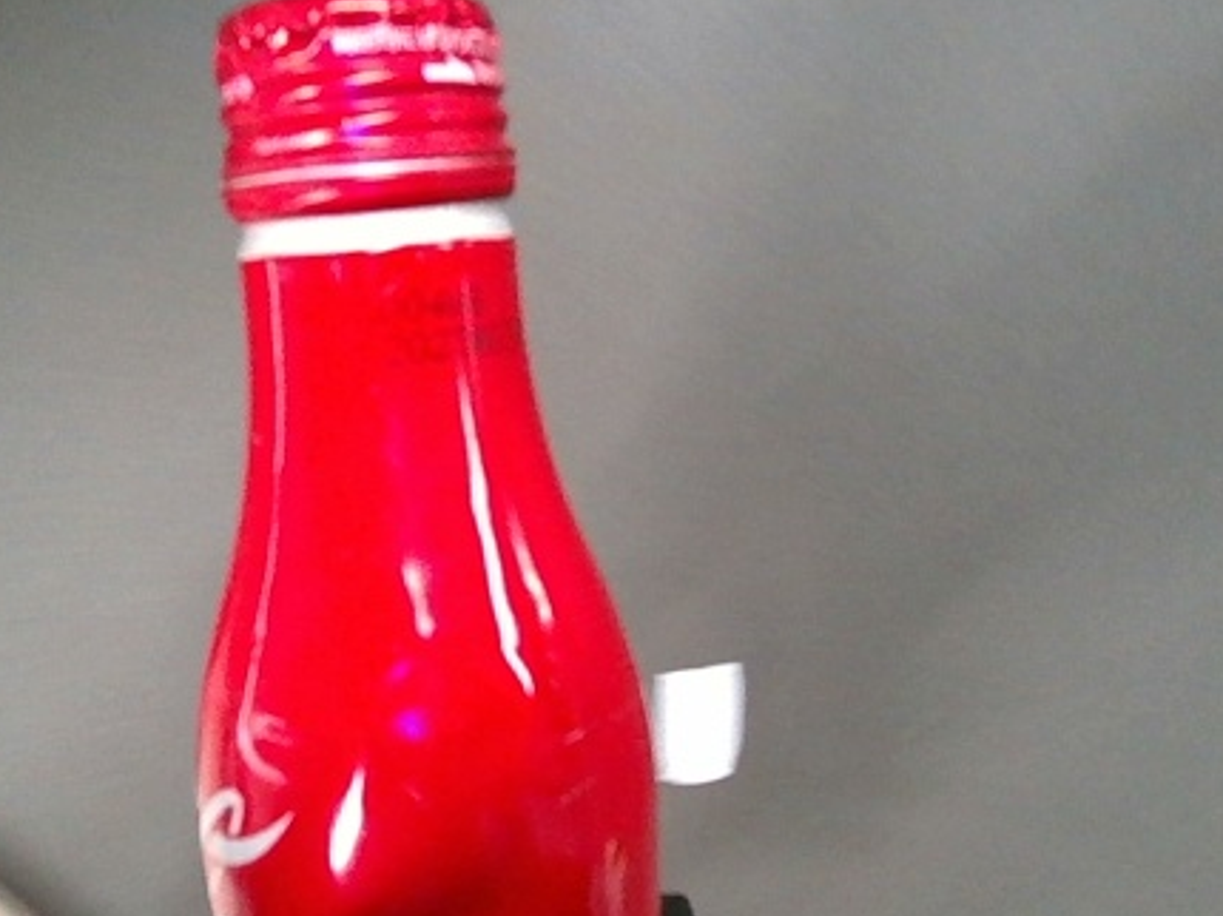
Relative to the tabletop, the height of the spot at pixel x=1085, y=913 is 0 centimetres.
